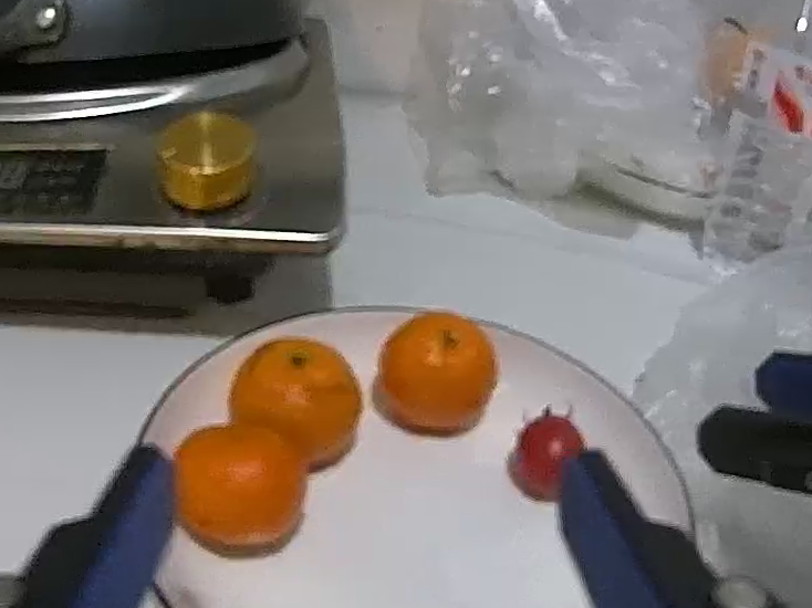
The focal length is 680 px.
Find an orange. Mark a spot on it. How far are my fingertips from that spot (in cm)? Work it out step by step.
Where the fingertips would meet: pixel (360, 465), depth ≈ 13.1 cm
Orange: pixel (297, 386), depth ≈ 21.1 cm
Forward = object depth - fingertip depth = 21.1 - 13.1 = 8.0 cm
Right of the fingertips ≈ -2.0 cm
Down from the fingertips ≈ -0.4 cm
Straight-line distance = √(forward² + right² + down²) = √(8.0² + (-2.0)² + (-0.4)²) = 8.3 cm
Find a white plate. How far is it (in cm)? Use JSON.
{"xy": [425, 606], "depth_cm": 18.4}
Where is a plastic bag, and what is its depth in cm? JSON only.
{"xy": [566, 52], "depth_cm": 37.1}
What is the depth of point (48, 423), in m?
0.24
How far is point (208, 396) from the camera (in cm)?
22.4
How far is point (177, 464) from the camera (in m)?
0.18
